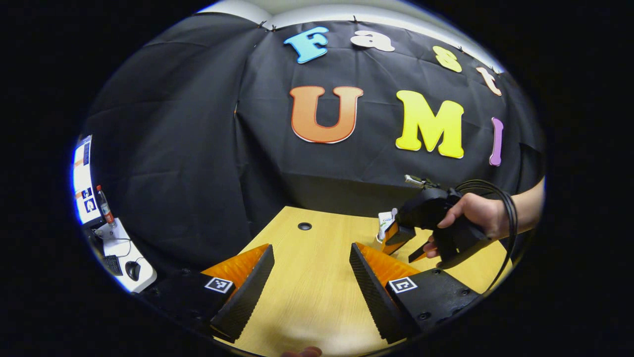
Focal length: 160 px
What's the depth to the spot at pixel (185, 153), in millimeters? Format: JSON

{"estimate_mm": 472}

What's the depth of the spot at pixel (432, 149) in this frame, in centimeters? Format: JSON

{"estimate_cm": 56.0}

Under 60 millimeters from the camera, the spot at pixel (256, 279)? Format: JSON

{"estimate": false}

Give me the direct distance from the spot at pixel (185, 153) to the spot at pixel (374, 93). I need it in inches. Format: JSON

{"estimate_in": 33.2}

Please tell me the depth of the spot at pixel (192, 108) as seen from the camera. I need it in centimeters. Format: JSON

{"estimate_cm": 43.3}

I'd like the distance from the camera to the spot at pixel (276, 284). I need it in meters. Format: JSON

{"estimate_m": 0.313}

